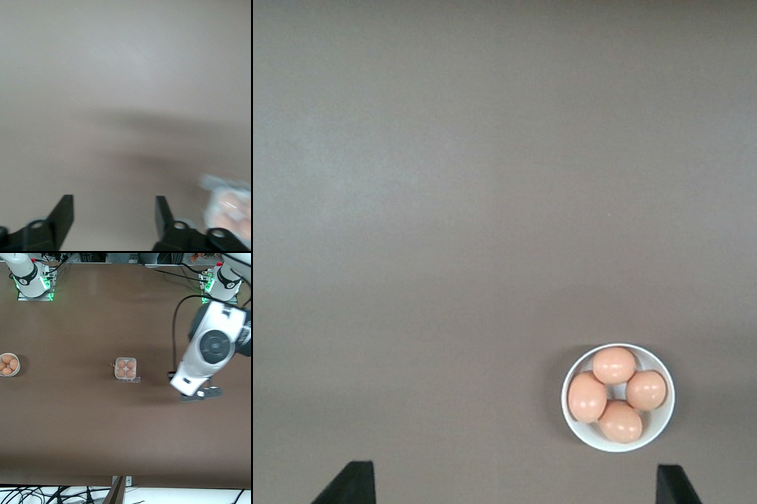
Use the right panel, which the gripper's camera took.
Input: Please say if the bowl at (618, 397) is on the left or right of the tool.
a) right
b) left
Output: a) right
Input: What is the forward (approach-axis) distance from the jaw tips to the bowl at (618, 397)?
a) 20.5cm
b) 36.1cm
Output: b) 36.1cm
